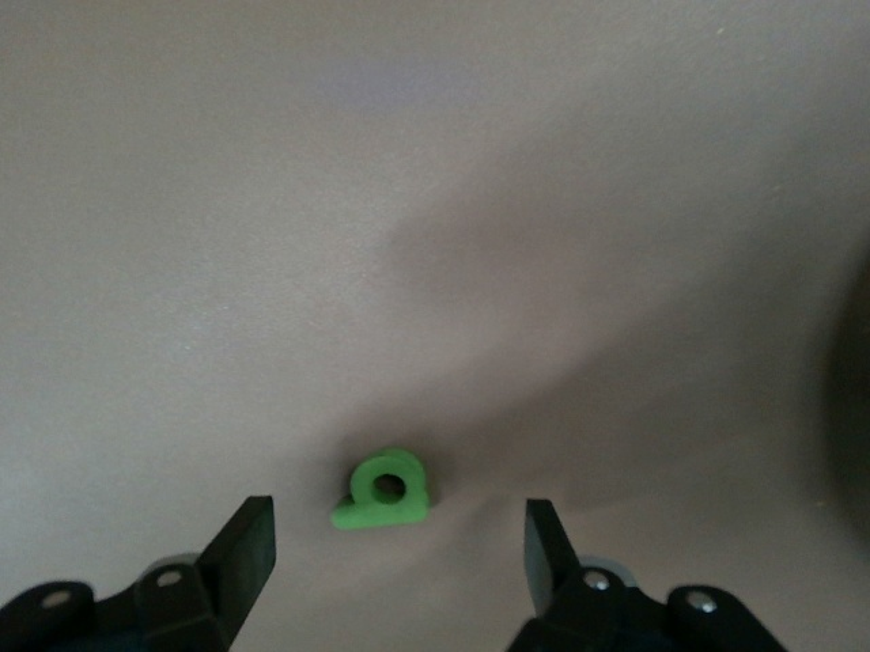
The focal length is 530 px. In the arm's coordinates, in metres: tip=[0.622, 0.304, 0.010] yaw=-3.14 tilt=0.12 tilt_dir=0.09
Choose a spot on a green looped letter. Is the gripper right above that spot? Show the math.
Green looped letter: pixel (384, 493)
Spot straight below the gripper: (407, 508)
Error right in the picture ~ -0.009 m
Error up in the picture ~ 0.003 m
Picture right, in the arm's axes = (cos(yaw), sin(yaw)) = (cos(-3.14), sin(-3.14)) = (-1.000, -0.002)
Picture up, in the arm's axes = (-sin(yaw), cos(yaw)) = (0.002, -1.000)
Move = error right * picture right + error up * picture up = -0.009 * (-1.000, -0.002) + 0.003 * (0.002, -1.000) = (0.009, -0.003) m
New position = tip + move = (0.622, 0.304) + (0.009, -0.003) = (0.631, 0.301) m
Distance to move = sqrt(0.009**2 + (-0.003)**2) = 0.009 m
Lined up (within 0.02 m)? 0.009 < 0.02, so yes
